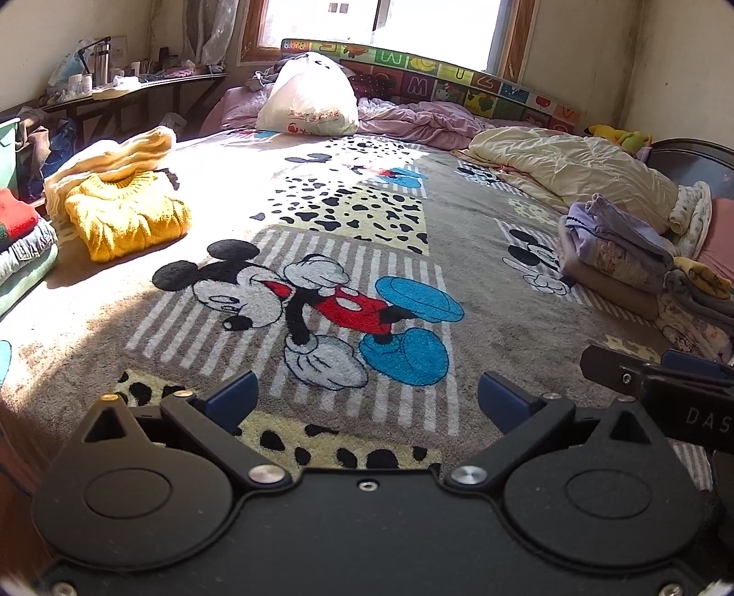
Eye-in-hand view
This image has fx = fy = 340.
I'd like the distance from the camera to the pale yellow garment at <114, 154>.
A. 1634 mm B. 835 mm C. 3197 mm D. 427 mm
D
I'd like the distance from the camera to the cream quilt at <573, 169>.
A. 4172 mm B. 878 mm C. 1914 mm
B
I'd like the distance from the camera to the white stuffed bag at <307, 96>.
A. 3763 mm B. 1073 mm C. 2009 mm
B
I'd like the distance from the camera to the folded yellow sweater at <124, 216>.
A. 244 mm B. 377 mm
B
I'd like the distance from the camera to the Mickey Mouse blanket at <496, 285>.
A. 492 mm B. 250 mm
A
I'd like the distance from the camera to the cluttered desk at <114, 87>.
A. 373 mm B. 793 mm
B
